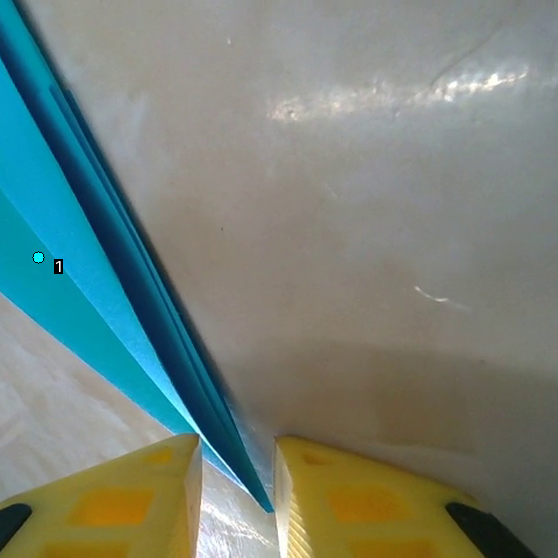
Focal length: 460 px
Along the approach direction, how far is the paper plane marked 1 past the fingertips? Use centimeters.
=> 4.6 centimeters
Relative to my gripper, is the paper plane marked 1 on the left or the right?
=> left
